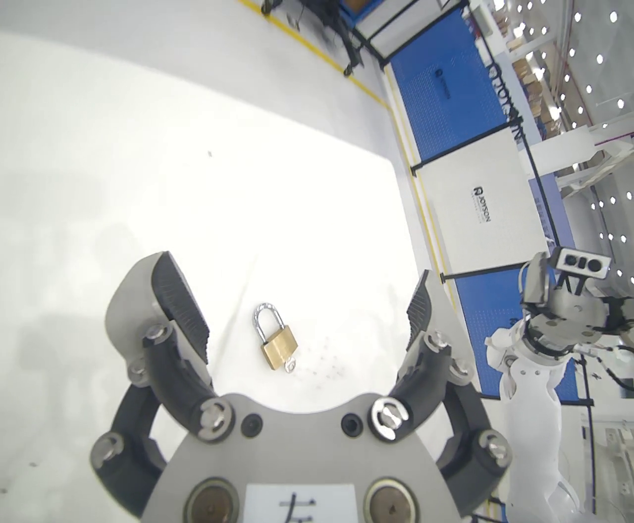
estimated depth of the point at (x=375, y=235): 21.2 in
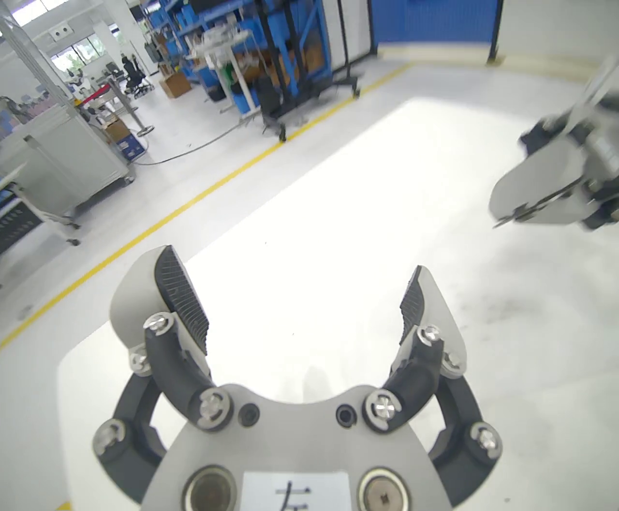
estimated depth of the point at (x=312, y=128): 86.6 in
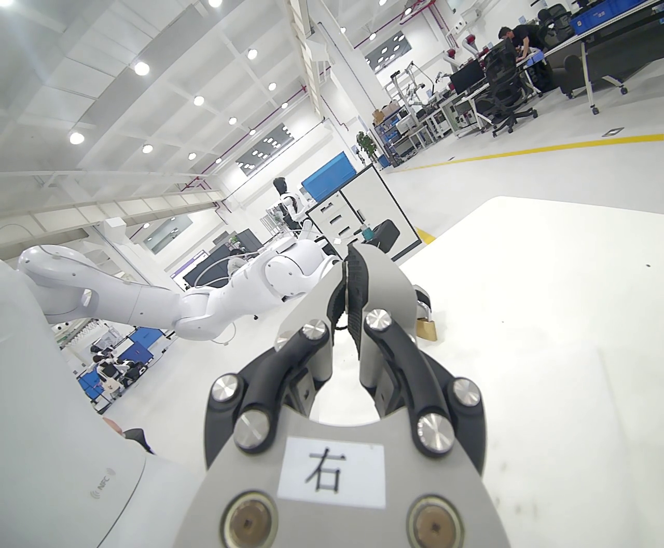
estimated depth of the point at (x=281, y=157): 241.7 in
